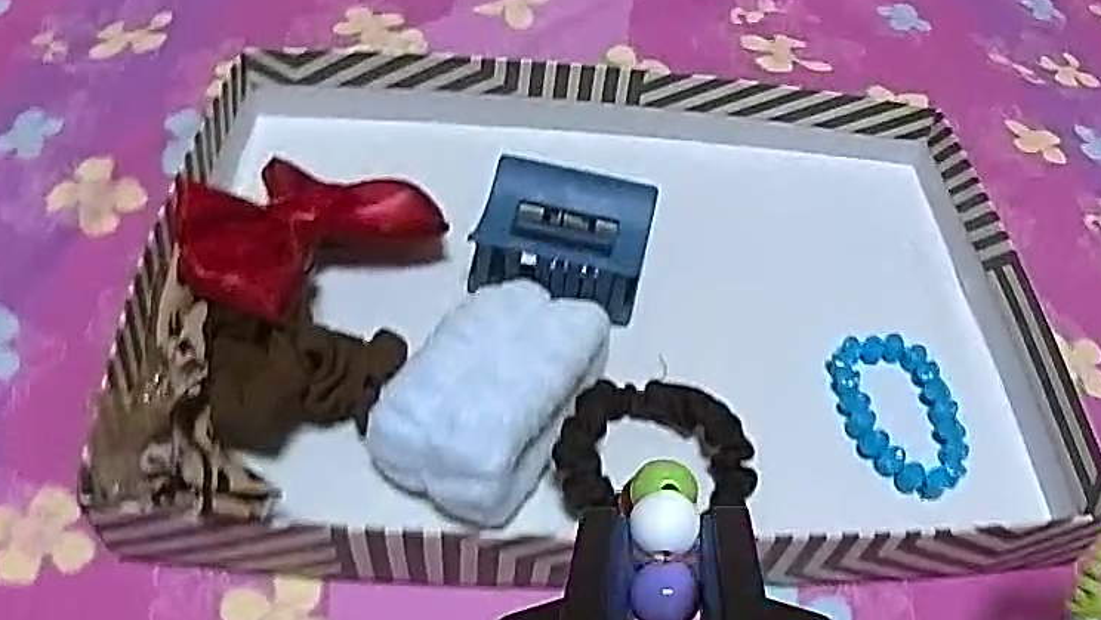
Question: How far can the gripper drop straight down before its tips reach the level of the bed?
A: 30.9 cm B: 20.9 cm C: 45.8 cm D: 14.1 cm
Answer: D

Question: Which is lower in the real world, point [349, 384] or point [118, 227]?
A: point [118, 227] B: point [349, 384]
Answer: A

